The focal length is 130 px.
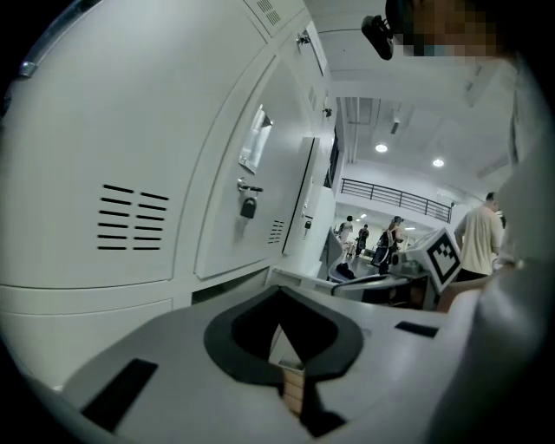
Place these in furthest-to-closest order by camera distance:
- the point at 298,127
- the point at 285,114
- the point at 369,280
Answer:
the point at 298,127
the point at 285,114
the point at 369,280

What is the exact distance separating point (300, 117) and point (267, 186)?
21.7 centimetres

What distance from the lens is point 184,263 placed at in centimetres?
13.9

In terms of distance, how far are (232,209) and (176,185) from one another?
0.090 metres

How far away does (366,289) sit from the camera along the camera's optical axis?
141mm

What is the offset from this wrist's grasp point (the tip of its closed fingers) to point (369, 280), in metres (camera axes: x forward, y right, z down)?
(0.063, 0.138, 0.040)

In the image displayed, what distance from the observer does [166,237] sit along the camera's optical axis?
11.4 cm

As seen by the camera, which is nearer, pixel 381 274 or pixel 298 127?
pixel 381 274

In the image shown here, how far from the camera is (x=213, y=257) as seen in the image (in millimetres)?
181

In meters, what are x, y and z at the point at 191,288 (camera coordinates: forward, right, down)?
(0.155, -0.123, 0.095)

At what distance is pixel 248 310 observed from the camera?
2.63 inches

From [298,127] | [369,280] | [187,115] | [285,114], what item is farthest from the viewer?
[298,127]

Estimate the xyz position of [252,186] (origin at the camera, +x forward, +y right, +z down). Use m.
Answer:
(0.217, -0.042, -0.061)

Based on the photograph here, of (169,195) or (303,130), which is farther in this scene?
(303,130)

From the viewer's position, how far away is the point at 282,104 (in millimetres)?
214

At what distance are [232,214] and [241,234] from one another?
4.6 cm

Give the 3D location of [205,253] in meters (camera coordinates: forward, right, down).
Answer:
(0.167, -0.100, 0.045)

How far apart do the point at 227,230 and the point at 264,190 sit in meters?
0.105

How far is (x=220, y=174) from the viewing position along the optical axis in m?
0.157

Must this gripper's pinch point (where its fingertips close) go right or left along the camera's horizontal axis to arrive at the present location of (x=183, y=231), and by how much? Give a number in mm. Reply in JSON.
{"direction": "left", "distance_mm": 116}

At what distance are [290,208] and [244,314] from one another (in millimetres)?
319

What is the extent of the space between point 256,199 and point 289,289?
0.173 meters

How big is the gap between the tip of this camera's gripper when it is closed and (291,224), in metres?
0.295

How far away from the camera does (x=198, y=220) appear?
146 mm

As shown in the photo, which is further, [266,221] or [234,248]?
[266,221]

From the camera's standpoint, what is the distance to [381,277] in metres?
0.163

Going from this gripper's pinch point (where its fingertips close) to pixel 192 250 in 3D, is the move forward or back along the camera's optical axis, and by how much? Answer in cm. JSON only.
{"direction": "forward", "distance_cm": 3.6}
